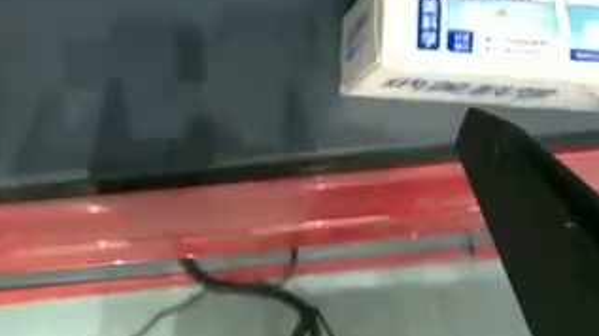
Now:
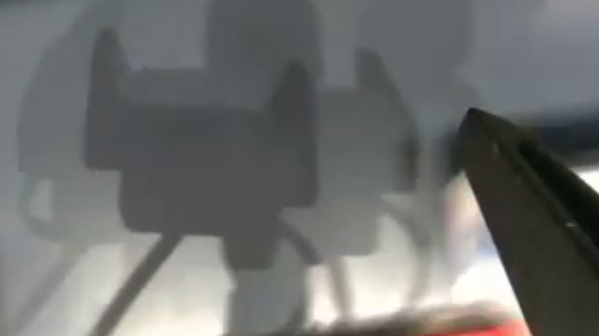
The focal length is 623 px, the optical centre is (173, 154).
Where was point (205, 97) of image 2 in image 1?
out of view
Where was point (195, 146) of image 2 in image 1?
[155, 31]
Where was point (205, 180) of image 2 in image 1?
[160, 54]
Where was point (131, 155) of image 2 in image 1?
[107, 34]
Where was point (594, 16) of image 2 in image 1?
out of view
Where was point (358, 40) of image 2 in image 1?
out of view
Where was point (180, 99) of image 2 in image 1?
out of view
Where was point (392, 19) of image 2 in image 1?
out of view
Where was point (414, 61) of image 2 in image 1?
out of view
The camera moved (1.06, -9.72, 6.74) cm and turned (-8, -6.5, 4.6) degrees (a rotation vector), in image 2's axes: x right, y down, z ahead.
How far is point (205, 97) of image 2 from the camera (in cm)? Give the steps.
Same point in image 1: out of view, so can't triangulate
Depth by eye ~ 21.8 cm
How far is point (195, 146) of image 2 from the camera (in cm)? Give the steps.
Same point in image 1: (155, 31)
Lens distortion: small
Corrected for the turn = (155, 31) rotated by (8, 6.5, -4.6) degrees = (213, -64)
Shift in y = -64 - 146 = -210 px
Pixels from centre = -64 - 154 = -218 px
Depth = (focal length * move down - pixels from centre * move ahead) / shift = (623 * (-9.72) - (-218) * 6.74) / (-210) = (-6055.56 - (-1469.32)) / (-210) = -4586.24 / (-210) = 21.8 cm
